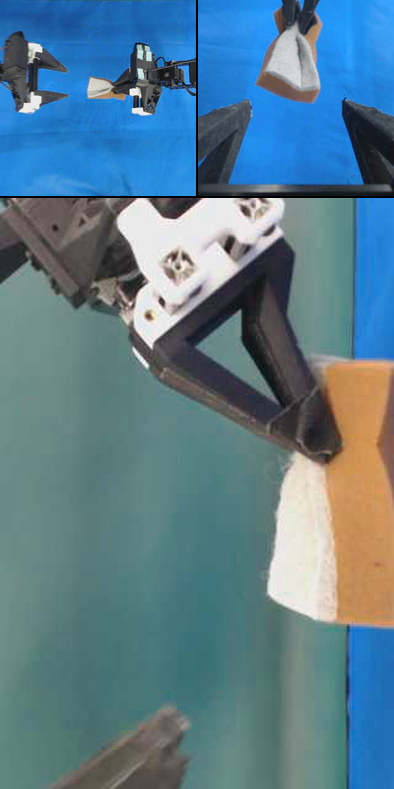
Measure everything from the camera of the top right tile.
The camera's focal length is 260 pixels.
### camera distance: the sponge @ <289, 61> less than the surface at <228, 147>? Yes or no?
No

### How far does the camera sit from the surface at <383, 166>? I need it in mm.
127 mm

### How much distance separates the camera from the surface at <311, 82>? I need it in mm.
197 mm

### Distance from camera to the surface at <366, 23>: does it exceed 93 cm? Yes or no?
No

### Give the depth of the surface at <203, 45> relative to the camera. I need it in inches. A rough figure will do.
15 in

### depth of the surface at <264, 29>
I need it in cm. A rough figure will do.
40 cm

